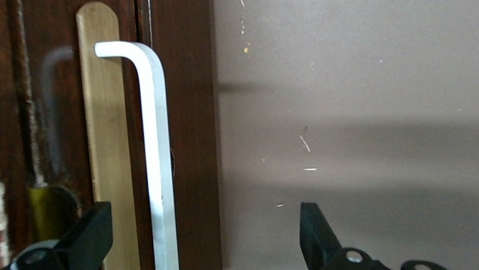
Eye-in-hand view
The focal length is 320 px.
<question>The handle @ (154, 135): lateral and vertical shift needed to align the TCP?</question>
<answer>0.9 inches left, 1.6 inches up</answer>
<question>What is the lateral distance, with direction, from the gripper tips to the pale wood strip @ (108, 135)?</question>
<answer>1.9 inches left</answer>
